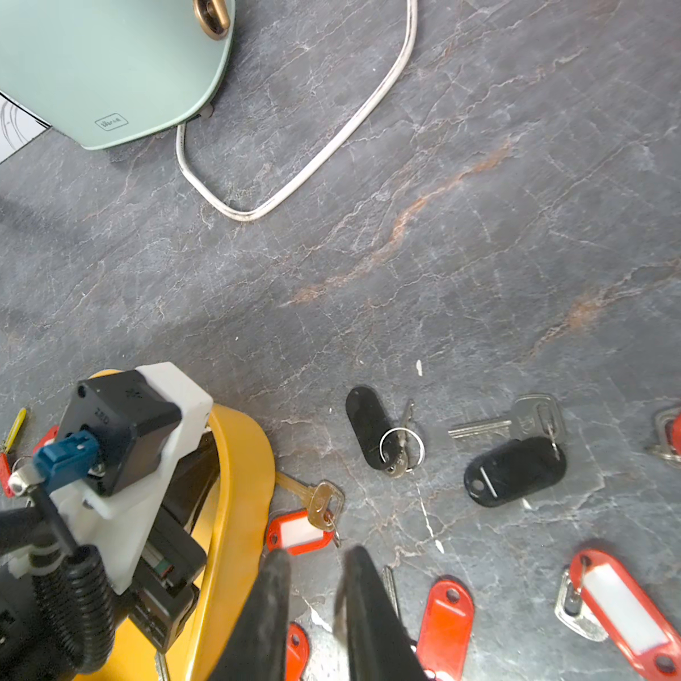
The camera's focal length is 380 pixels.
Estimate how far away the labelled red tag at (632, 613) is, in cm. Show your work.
True size ≈ 2.2 cm
Opposite edges: (608, 634), (650, 600)
Size in the image = √((650 - 608)² + (634 - 600)²) = 54 px
Depth = focal length × true size / size in the image = 380 × 2.2 / 54 = 15.5 cm
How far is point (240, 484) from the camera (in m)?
0.212
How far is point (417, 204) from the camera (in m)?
0.249
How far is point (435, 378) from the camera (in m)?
0.222
